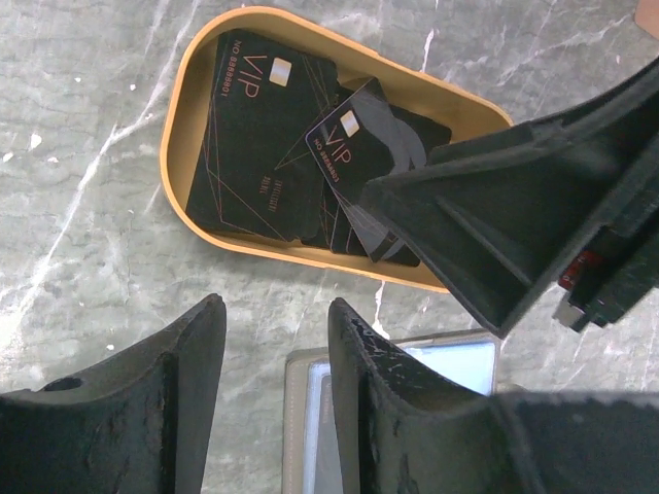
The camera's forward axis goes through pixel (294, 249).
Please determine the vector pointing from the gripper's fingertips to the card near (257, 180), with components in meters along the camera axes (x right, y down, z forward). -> -0.011, -0.049, 0.057
